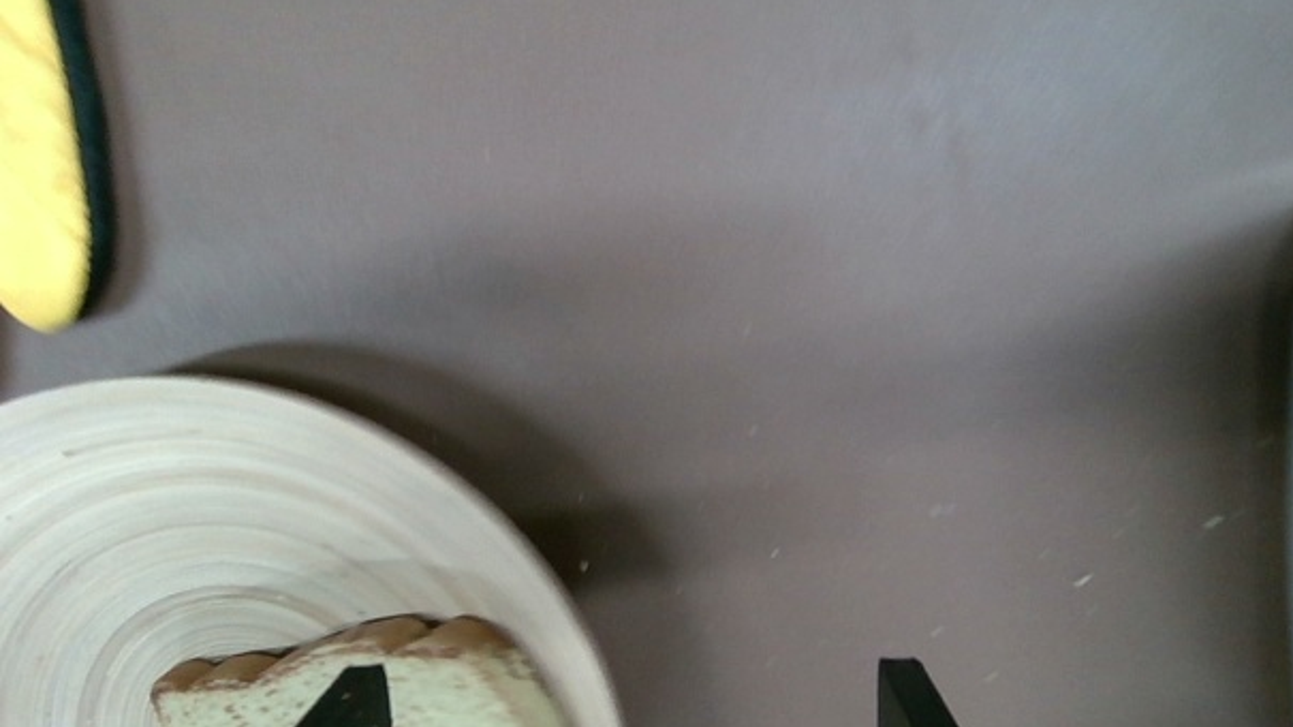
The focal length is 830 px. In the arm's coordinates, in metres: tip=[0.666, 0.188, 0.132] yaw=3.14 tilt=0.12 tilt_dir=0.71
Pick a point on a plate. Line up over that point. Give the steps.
Plate: pixel (214, 501)
Going straight down, the gripper lands at: (690, 466)
Offset right in the image ≈ -0.162 m
Offset up in the image ≈ -0.006 m
Image right, in the arm's axes = (cos(yaw), sin(yaw)) = (cos(3.14), sin(3.14)) = (-1.000, 0.002)
Image up, in the arm's axes = (-sin(yaw), cos(yaw)) = (-0.002, -1.000)
Move = offset right * image right + offset up * image up = -0.162 * (-1.000, 0.002) + (-0.006) * (-0.002, -1.000) = (0.162, 0.006) m
Target = tip + move = (0.666, 0.188) + (0.162, 0.006) = (0.828, 0.194) m
Distance to move = sqrt(0.162^2 + 0.006^2) = 0.162 m
Lined up before the move (within 0.02 m)? 0.162 >= 0.02, so no
